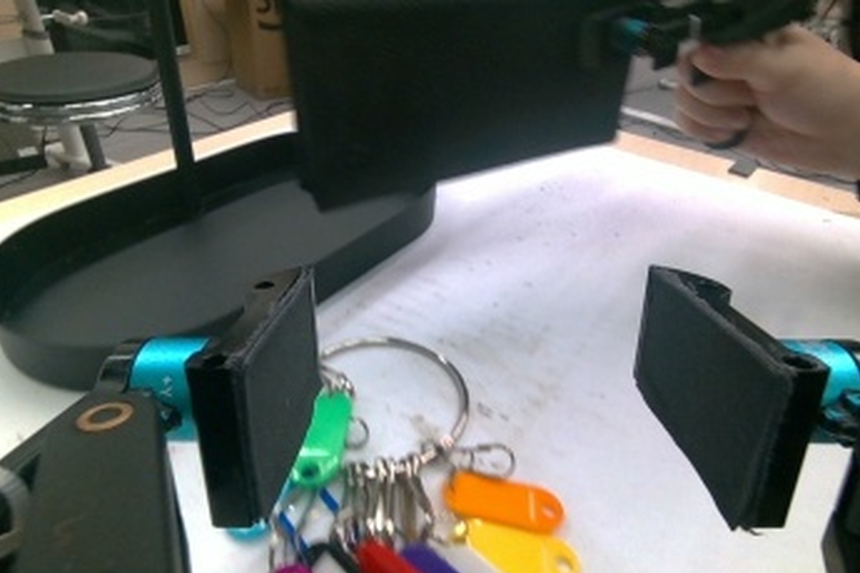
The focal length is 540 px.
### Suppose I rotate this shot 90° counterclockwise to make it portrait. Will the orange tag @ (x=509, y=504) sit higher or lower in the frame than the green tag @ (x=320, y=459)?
higher

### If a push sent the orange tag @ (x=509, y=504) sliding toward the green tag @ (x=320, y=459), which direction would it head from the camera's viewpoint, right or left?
left

